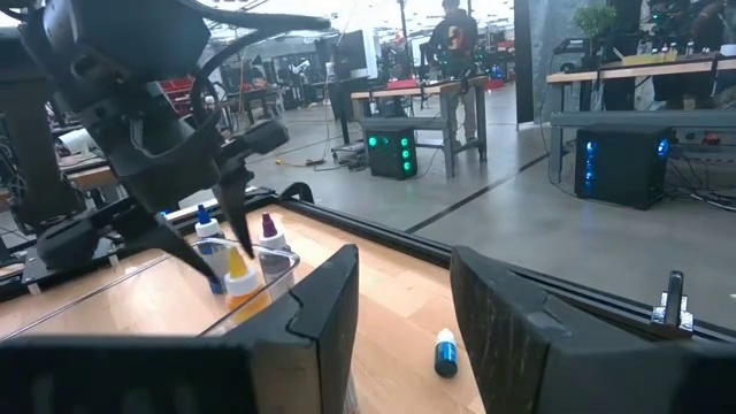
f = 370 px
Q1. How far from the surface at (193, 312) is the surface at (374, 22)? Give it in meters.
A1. 4.338

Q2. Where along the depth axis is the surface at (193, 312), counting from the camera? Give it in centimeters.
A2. 45.1

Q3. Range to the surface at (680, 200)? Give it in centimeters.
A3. 234.1

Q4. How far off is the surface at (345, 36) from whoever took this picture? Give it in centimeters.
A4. 415.7

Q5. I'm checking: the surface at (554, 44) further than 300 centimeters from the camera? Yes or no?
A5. Yes

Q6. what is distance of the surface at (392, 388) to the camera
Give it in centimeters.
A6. 29.9

